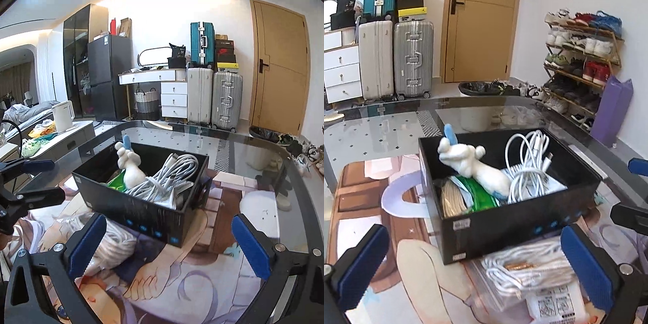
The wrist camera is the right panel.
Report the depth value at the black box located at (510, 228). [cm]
17.6 cm.
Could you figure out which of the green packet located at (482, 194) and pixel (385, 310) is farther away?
The green packet located at (482, 194).
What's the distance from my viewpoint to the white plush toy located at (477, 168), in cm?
21.8 cm.
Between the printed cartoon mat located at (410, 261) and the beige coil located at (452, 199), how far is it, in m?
0.079 m.
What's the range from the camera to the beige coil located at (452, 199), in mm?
214 mm.
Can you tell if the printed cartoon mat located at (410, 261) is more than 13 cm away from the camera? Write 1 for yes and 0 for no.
1
